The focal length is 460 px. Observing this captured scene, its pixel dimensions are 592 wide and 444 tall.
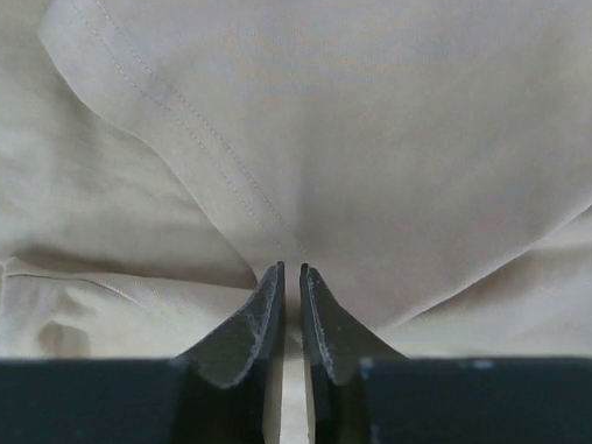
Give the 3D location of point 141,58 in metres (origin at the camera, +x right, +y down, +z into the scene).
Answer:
(-0.053, -0.056, 0.156)

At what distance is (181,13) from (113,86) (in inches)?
1.35

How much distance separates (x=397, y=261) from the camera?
166 mm

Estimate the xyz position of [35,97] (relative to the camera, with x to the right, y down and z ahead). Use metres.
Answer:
(-0.095, -0.045, 0.164)

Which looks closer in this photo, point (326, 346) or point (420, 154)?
point (326, 346)

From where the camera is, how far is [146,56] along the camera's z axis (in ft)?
0.51

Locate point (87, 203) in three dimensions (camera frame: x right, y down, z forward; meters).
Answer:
(-0.081, -0.007, 0.176)

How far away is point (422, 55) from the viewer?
161mm

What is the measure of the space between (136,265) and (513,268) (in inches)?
5.60

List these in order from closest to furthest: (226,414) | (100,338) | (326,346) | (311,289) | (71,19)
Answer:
(226,414)
(326,346)
(311,289)
(71,19)
(100,338)

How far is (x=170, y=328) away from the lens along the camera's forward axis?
16.9cm

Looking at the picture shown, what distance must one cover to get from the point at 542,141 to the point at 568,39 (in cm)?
3.7

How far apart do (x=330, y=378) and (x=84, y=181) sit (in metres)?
0.14

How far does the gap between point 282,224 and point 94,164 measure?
7.5cm

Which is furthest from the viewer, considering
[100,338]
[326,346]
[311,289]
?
[100,338]

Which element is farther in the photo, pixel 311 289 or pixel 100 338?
pixel 100 338

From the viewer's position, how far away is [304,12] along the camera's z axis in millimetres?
157

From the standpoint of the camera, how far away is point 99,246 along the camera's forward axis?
0.18 meters

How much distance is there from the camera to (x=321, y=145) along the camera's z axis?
0.544 ft

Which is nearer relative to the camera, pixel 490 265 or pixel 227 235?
pixel 490 265

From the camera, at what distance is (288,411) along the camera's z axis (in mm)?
199

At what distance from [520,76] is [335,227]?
0.09m

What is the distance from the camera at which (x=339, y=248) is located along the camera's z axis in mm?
171
